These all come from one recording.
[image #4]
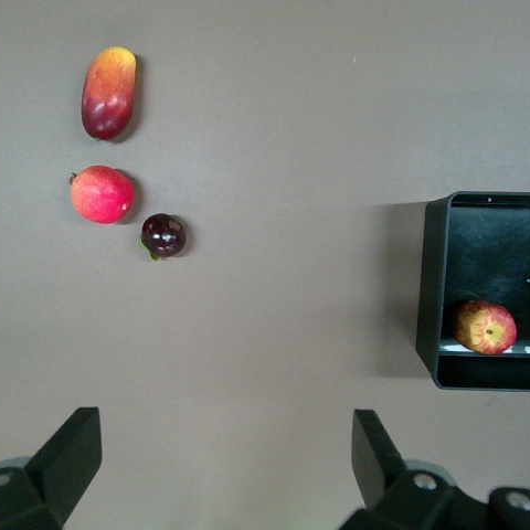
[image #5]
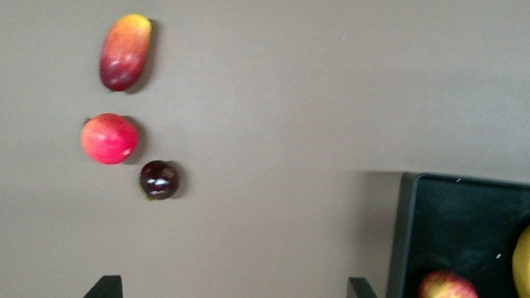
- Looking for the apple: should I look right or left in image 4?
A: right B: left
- A: right
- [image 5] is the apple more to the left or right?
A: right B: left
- A: right
